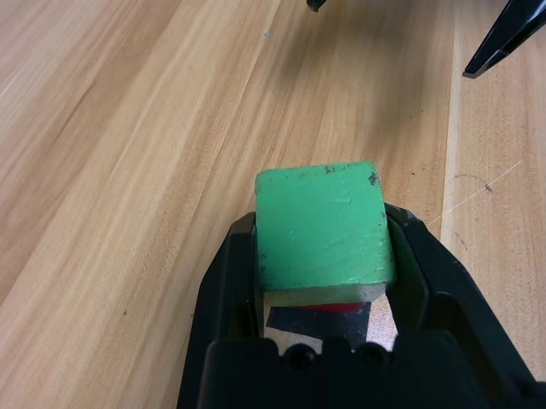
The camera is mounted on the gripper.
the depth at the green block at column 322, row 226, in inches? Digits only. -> 4.2
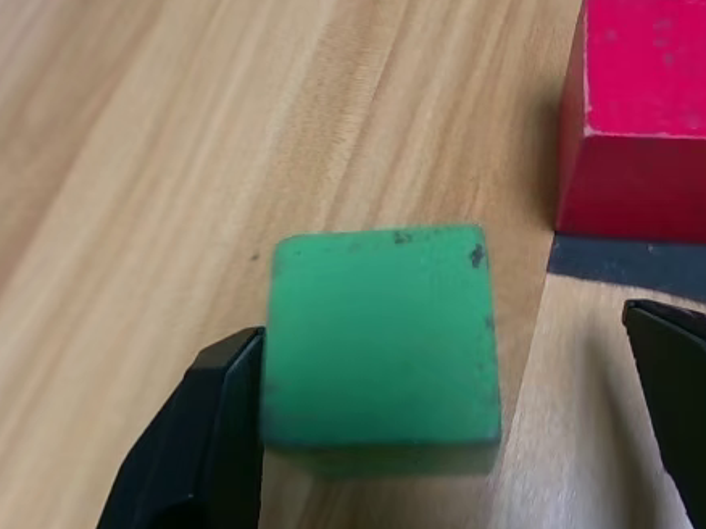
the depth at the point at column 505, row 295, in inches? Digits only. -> 6.0
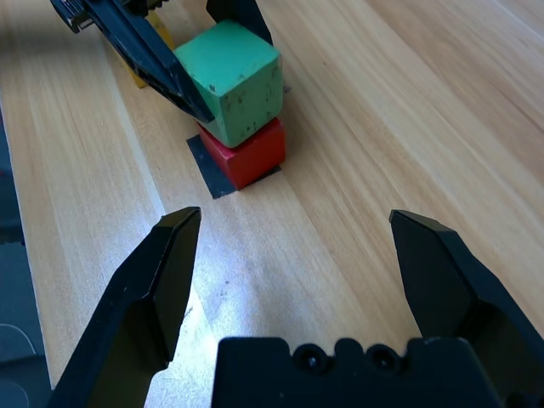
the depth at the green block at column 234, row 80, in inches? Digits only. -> 6.2
